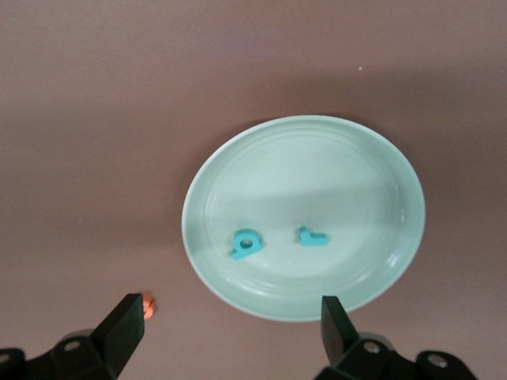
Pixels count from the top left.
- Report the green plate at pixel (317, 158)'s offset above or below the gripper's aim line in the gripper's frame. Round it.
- Up 3 inches.
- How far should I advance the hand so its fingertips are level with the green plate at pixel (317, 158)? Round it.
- About 4 inches.
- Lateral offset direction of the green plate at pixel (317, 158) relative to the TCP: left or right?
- Right.
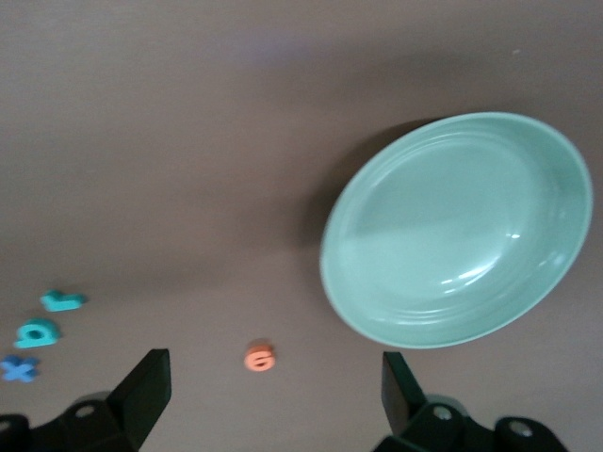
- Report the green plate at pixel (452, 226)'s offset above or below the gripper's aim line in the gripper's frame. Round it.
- Up 2 inches.
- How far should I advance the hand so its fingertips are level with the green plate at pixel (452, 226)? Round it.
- About 5 inches.
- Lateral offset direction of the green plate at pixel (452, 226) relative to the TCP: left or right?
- Right.
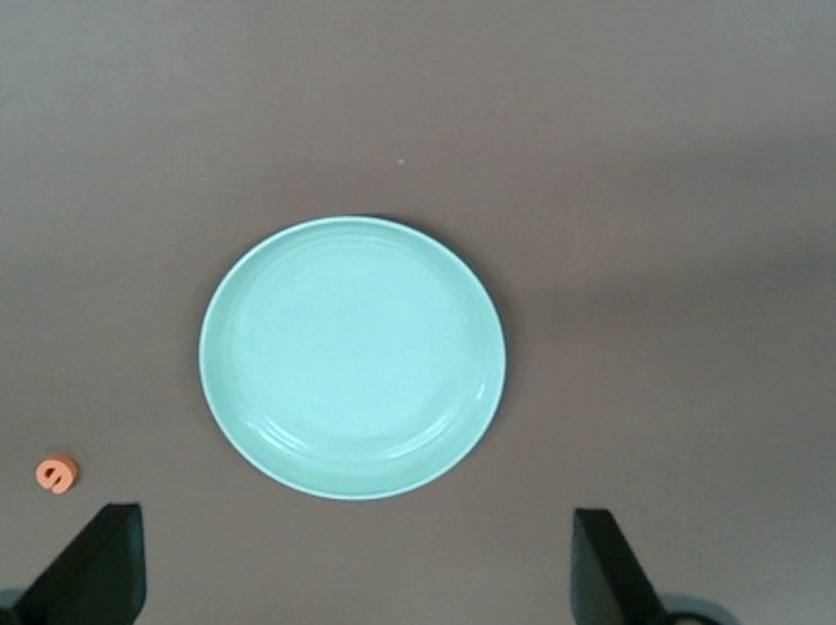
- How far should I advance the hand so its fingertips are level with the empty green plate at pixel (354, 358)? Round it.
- About 13 inches.
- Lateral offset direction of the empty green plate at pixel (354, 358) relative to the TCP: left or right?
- Left.
